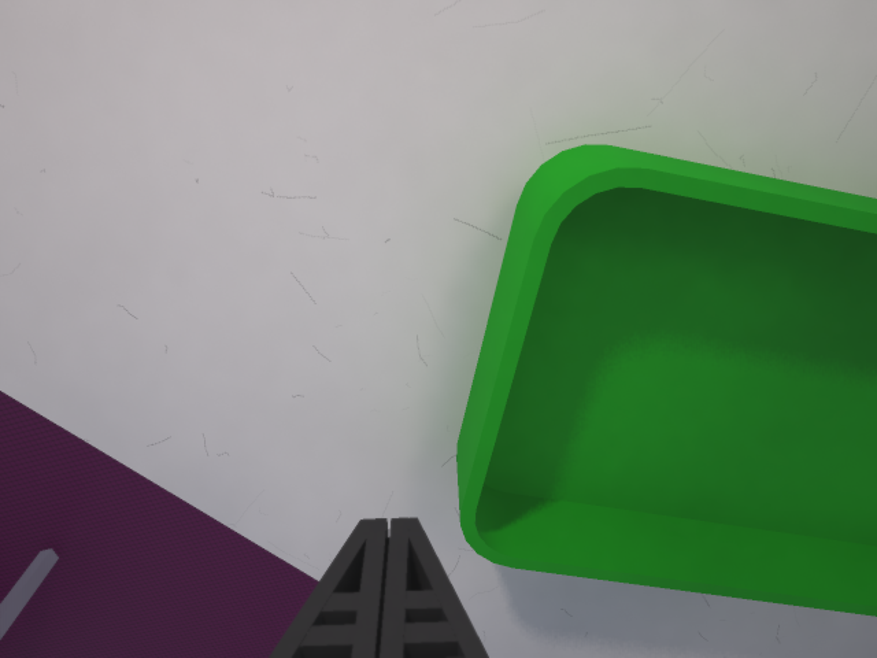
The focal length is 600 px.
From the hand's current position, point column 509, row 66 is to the right.
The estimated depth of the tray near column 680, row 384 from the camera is 262 millimetres.
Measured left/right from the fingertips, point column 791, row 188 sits 131 millimetres to the right.
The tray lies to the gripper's right.
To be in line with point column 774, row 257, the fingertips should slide 142 millimetres to the right.
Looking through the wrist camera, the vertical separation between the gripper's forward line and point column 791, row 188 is 37 millimetres up.
